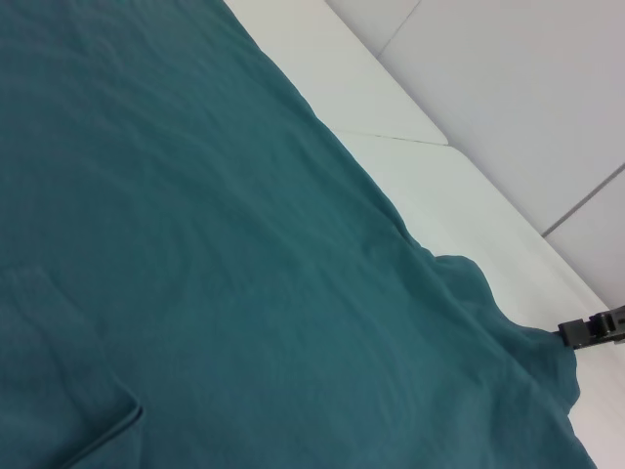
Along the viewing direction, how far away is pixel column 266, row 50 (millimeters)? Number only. 656
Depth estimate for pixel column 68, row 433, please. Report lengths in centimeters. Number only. 23.0
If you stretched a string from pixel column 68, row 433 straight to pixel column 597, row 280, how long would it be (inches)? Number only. 28.2
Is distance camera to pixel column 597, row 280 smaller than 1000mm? yep
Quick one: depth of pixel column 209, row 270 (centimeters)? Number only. 34.6
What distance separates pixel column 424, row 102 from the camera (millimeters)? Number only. 897
